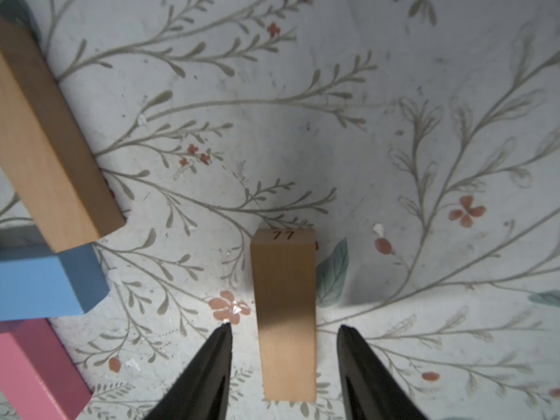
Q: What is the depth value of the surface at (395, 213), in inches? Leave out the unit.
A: 3.6
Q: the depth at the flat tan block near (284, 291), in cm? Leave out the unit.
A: 9.2
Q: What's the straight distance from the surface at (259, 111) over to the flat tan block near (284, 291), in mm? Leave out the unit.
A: 65
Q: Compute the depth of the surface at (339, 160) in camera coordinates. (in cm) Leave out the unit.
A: 8.9
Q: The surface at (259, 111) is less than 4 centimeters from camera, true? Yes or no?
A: No.
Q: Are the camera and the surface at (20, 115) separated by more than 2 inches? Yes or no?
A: Yes.
